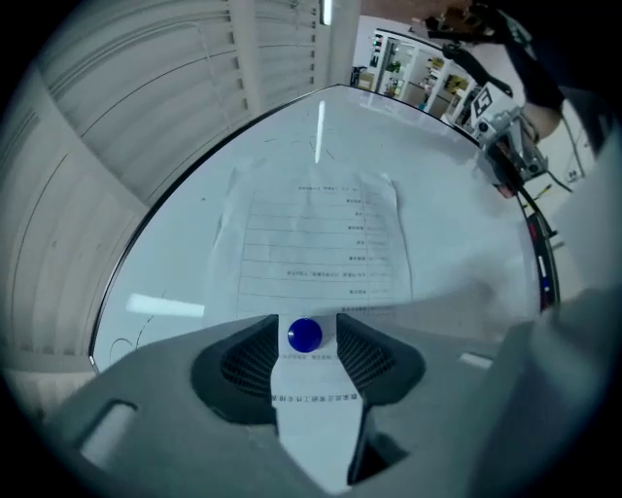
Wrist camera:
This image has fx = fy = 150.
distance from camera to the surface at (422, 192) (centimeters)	20.3
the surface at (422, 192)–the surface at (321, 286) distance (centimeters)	22.8
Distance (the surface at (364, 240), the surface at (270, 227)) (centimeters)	11.1
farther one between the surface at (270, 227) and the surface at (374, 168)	surface at (374, 168)
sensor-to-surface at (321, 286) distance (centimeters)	14.3
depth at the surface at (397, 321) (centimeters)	13.7
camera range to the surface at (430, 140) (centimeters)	28.9
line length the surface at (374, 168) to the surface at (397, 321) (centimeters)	22.8
